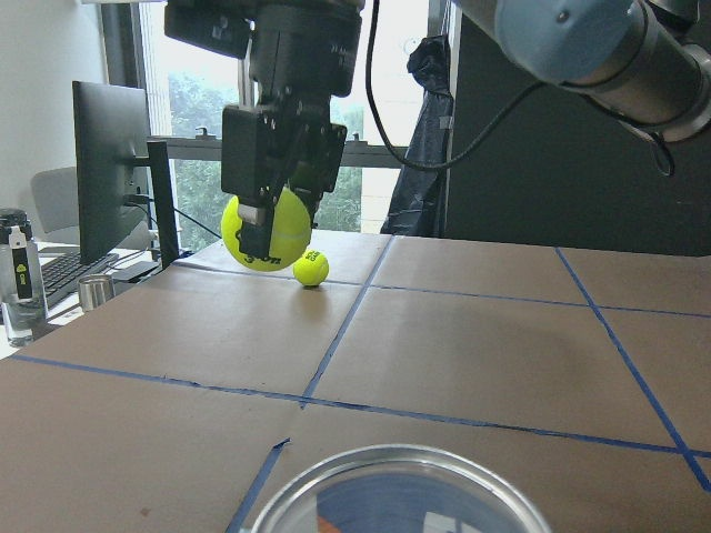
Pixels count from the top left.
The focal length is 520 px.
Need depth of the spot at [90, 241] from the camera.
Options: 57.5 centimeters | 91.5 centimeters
91.5 centimeters
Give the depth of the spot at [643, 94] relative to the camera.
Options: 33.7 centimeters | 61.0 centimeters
33.7 centimeters
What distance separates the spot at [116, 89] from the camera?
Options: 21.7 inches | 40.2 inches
40.2 inches
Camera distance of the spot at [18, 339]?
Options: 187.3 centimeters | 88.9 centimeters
88.9 centimeters
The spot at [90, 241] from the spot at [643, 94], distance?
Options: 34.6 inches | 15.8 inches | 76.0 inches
34.6 inches
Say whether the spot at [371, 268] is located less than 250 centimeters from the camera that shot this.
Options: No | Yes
Yes
